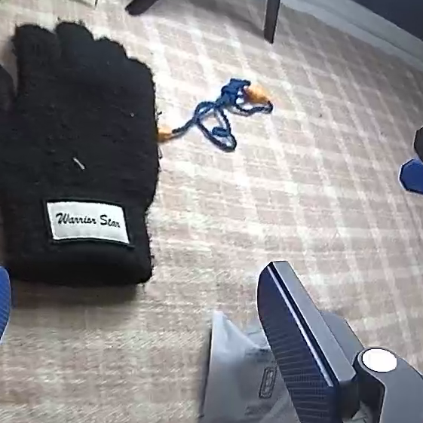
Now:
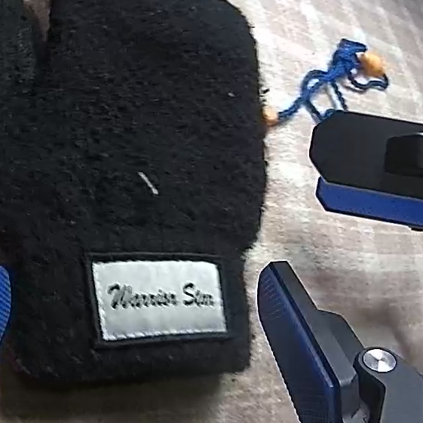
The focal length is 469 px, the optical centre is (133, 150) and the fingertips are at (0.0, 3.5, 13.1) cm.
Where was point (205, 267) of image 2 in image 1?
[114, 208]
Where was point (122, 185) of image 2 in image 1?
[65, 165]
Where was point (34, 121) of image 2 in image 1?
[12, 132]
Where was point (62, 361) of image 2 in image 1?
[31, 251]
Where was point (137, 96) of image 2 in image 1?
[74, 118]
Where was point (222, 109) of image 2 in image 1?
[128, 124]
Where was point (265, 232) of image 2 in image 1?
[164, 202]
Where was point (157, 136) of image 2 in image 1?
[88, 139]
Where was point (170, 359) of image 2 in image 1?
[99, 265]
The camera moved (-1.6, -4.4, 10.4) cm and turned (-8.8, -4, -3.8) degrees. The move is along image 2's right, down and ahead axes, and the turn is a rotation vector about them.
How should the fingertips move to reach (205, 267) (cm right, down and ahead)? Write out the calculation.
Same point in image 1: (114, 208)
Lens distortion: small
With the camera's turn undone = (114, 208) rotated by (8.8, 4, 3.8) degrees = (145, 135)
Shift in y = 135 - 267 = -132 px
Pixels from centre = 135 - 150 = -15 px
Depth = (focal length × move down - pixels from centre × move ahead) / shift = (469 × (-4.4) - (-15) × 10.4) / (-132) = (-2063.6 - (-156)) / (-132) = -1907.6 / (-132) = 14.5 cm
Right of the camera = (x - centre x) × depth / focal length = (205 - 133) × 14.5 / 469 = 2.2 cm
Down from the camera = (y - centre y) × depth / focal length = (267 - 150) × 14.5 / 469 = 3.6 cm
Offset = (right, down, depth) - fingertips = (2.2, 3.6, 14.5) - (0.0, 3.5, 13.1) = (2.2, 0.1, 1.4) cm
Would the fingertips close on that exact spot? maybe
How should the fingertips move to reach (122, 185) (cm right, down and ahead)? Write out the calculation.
Same point in image 1: (65, 165)
Lens distortion: small
With the camera's turn undone = (65, 165) rotated by (8.8, 4, 3.8) degrees = (99, 89)
Shift in y = 89 - 185 = -96 px
Pixels from centre = 89 - 150 = -61 px
Depth = (focal length × move down - pixels from centre × move ahead) / shift = (469 × (-4.4) - (-61) × 10.4) / (-96) = (-2063.6 - (-634.4)) / (-96) = -1429.2 / (-96) = 14.9 cm
Right of the camera = (x - centre x) × depth / focal length = (122 - 133) × 14.9 / 469 = -0.3 cm
Down from the camera = (y - centre y) × depth / focal length = (185 - 150) × 14.9 / 469 = 1.1 cm
Offset = (right, down, depth) - fingertips = (-0.3, 1.1, 14.9) - (0.0, 3.5, 13.1) = (-0.3, -2.4, 1.8) cm
Would the fingertips close on that exact spot? no
